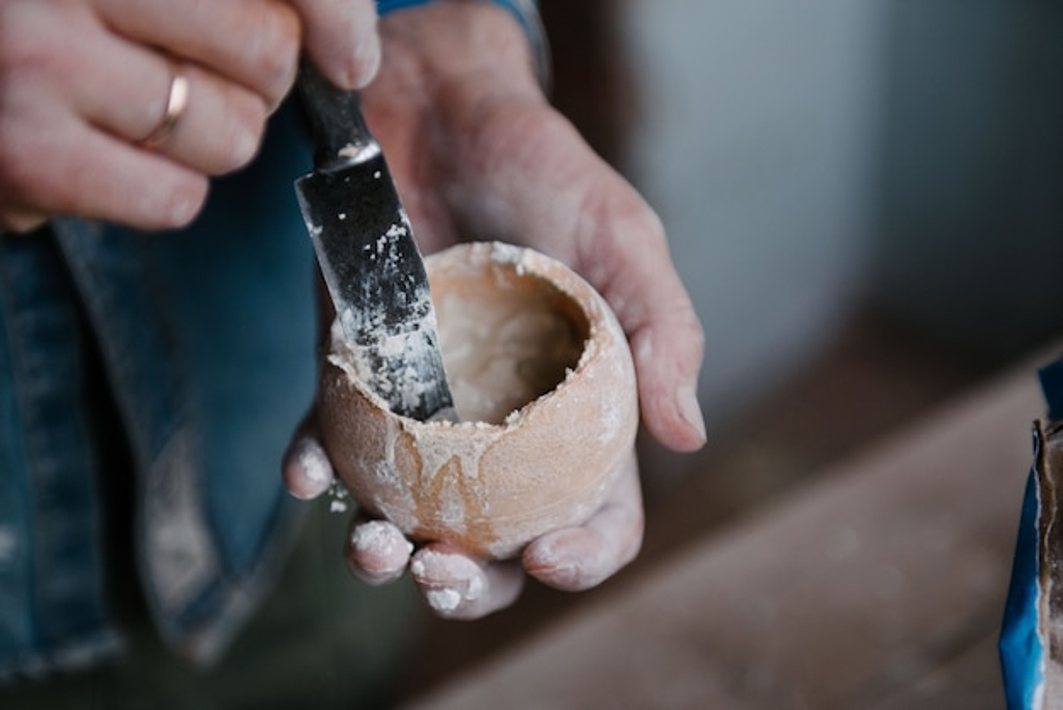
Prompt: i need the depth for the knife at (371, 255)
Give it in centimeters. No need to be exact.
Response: 44 centimeters

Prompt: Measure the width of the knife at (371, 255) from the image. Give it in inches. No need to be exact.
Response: 1 inch

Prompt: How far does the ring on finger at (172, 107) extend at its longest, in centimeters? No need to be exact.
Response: 2 centimeters

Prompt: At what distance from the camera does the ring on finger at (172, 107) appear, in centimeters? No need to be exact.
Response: 46 centimeters

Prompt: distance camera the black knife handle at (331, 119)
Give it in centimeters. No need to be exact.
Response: 46 centimeters

